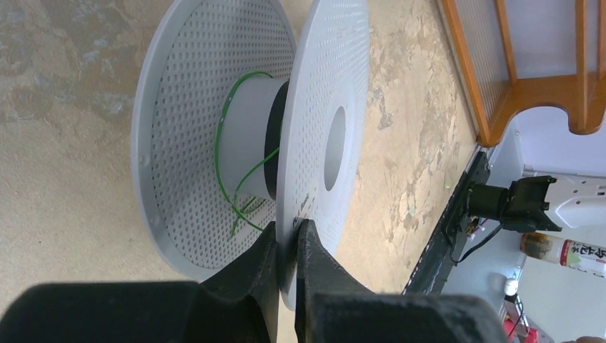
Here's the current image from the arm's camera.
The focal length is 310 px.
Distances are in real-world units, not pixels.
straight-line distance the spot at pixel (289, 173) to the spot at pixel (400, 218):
0.383 m.
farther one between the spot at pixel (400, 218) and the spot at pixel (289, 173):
The spot at pixel (400, 218).
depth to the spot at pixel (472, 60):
0.507 m.
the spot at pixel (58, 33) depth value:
0.182 m.
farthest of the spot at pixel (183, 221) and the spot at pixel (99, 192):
The spot at pixel (99, 192).
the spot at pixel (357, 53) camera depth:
0.192 m.
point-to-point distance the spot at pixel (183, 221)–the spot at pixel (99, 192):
0.092 m.
